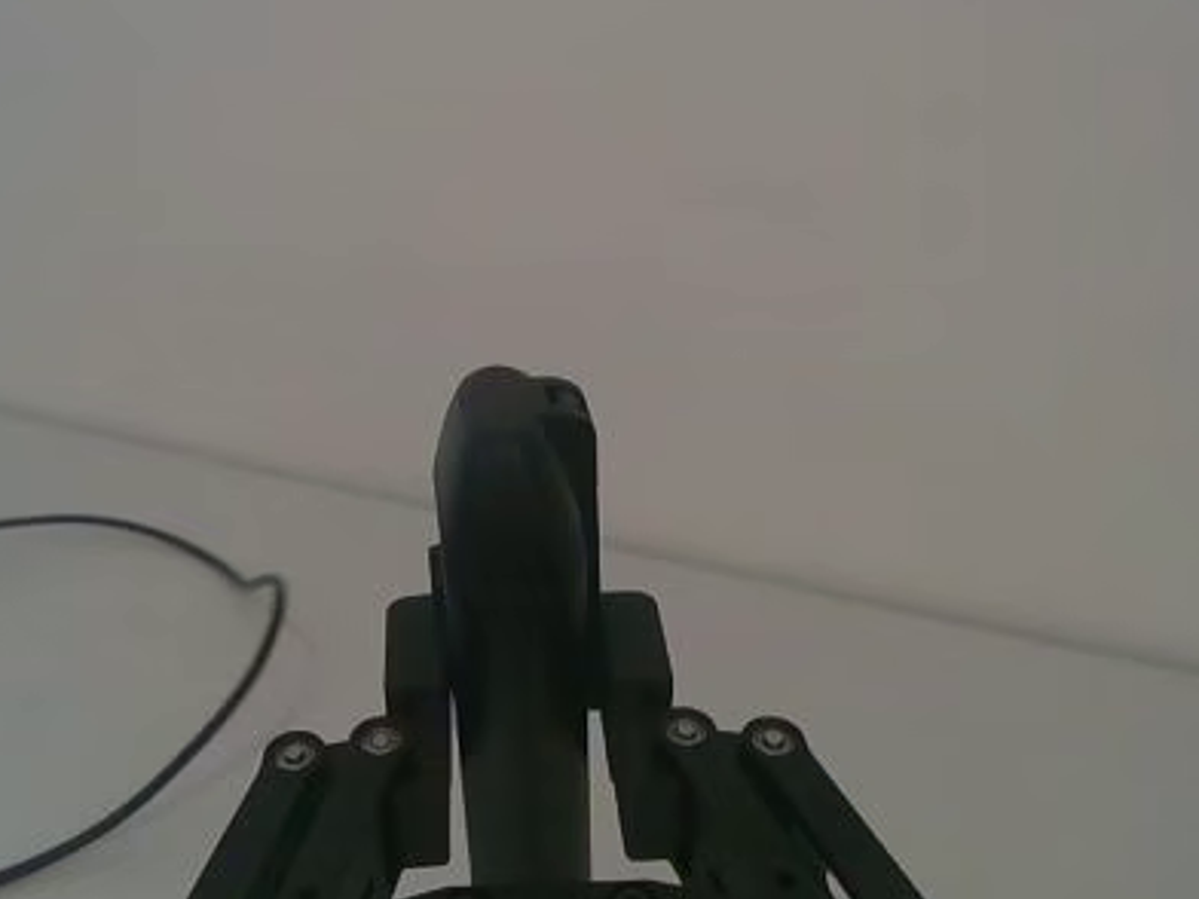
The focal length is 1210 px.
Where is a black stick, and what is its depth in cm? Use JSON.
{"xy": [512, 481], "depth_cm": 14.9}
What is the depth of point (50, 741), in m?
0.46
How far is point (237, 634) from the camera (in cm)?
52.4
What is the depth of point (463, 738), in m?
0.16
